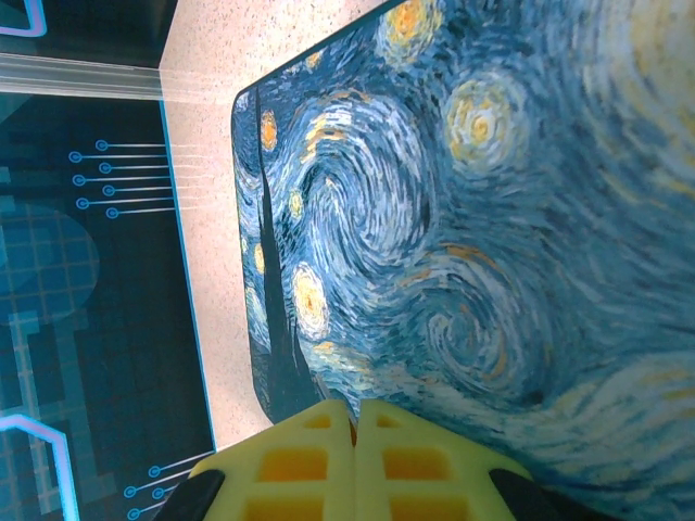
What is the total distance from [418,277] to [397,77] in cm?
3.9

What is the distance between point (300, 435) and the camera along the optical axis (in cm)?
7.4

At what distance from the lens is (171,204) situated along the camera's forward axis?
0.73 m

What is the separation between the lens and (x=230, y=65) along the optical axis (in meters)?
0.38

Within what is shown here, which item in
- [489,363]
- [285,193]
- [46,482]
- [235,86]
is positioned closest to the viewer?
[489,363]

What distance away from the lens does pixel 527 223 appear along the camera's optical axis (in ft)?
0.21

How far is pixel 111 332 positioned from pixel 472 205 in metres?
0.73

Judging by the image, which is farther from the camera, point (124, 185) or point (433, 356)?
point (124, 185)

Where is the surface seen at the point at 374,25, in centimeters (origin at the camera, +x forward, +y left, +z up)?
(8.7, -0.5, 5.0)

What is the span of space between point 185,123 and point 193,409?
0.47 m

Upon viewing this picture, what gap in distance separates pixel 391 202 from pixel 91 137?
29.35 inches

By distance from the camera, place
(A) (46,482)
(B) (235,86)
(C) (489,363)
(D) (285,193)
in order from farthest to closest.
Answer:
(A) (46,482), (B) (235,86), (D) (285,193), (C) (489,363)

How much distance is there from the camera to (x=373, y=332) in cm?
9.8

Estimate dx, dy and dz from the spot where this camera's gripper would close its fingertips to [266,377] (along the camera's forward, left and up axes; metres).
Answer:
(0.071, 0.033, -0.009)

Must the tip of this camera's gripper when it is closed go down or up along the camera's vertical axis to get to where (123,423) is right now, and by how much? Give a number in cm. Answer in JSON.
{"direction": "down", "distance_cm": 21.9}

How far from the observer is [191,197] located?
57.6cm

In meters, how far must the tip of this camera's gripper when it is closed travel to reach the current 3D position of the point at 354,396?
0.01

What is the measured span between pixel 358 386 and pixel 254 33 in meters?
0.31

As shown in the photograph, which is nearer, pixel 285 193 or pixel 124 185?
pixel 285 193

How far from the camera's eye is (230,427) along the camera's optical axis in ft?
1.84

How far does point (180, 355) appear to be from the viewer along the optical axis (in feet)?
2.37

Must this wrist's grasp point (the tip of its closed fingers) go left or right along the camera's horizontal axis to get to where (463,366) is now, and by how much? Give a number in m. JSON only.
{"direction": "right", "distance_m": 0.019}

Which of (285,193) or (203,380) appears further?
(203,380)

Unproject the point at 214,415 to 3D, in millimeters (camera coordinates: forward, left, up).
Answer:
(643, 205, -229)

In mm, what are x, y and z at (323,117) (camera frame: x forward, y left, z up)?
(106, 6, 37)

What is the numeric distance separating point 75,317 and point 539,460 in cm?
73.8

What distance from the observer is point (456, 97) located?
7.1cm
